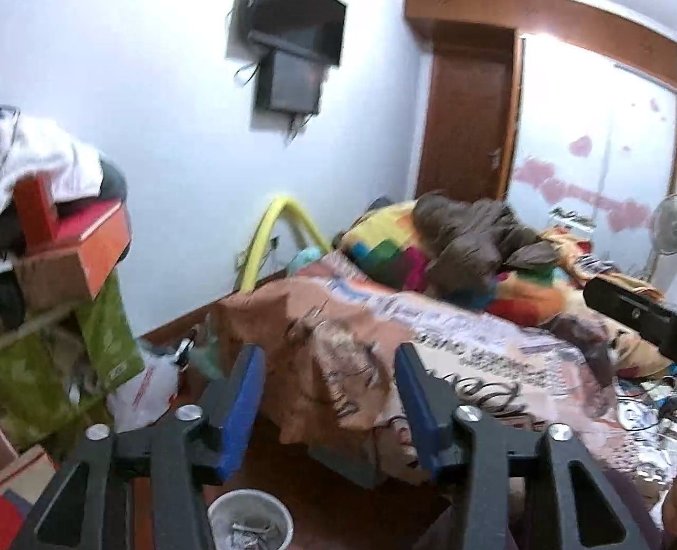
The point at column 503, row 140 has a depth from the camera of 257.4 cm.
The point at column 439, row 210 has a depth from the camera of 107.1 cm.
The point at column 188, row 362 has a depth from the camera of 110.8 cm.
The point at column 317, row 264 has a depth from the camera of 100.5 cm.
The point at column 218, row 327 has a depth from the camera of 73.2 cm.
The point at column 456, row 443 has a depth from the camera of 8.1 cm.
